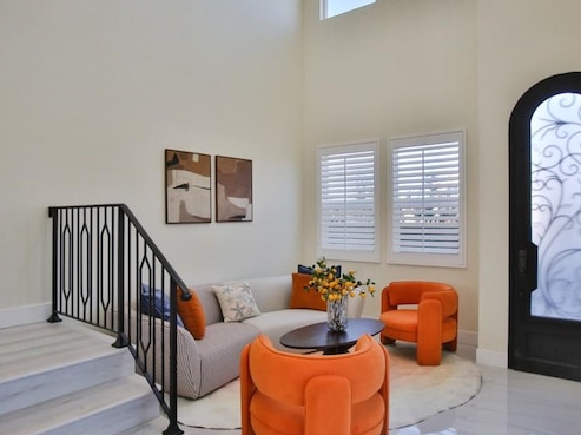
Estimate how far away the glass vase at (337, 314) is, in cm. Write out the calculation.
Endpoints: (342, 296), (342, 332)
True size ≈ 32.3 cm
Size in the image = 332 − 296 = 36 px
Focal length ≈ 430 px
Distance = focal length × true size / size in the image = 430 × 32.3 / 36 = 385.8 cm
